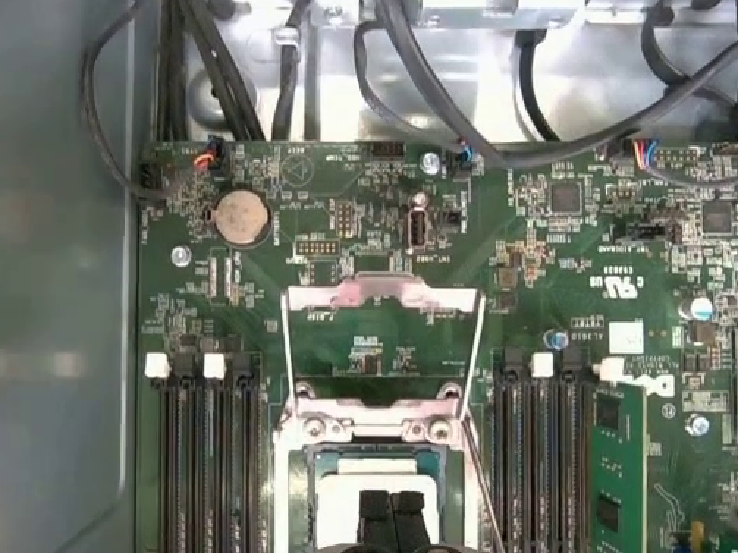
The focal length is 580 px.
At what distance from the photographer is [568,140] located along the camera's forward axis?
239mm

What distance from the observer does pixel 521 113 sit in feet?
0.78

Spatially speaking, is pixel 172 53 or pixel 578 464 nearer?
pixel 578 464

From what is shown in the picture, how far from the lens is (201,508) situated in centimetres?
21.1

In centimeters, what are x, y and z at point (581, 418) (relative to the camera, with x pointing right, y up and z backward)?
(7.8, -5.2, -21.3)

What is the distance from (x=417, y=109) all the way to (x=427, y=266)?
0.07 meters

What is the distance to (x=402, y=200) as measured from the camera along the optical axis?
222 mm

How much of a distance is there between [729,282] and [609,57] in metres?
0.10

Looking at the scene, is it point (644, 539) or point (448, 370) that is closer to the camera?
point (644, 539)

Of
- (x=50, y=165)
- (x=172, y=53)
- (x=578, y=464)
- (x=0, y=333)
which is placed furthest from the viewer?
(x=172, y=53)

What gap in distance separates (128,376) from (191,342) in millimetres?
26

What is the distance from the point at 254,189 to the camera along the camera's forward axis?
0.726ft

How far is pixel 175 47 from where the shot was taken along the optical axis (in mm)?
237

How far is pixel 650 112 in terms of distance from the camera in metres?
0.21

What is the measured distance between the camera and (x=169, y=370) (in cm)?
20.4

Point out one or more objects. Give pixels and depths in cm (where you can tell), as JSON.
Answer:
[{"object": "thin wire locking lever", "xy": [487, 495]}, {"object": "green memory module", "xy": [616, 481], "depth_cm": 19.5}, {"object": "cpu cover", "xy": [389, 294], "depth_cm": 21.2}]

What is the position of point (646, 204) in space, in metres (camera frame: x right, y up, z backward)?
(0.106, 0.027, -0.224)

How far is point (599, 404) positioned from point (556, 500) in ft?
0.13
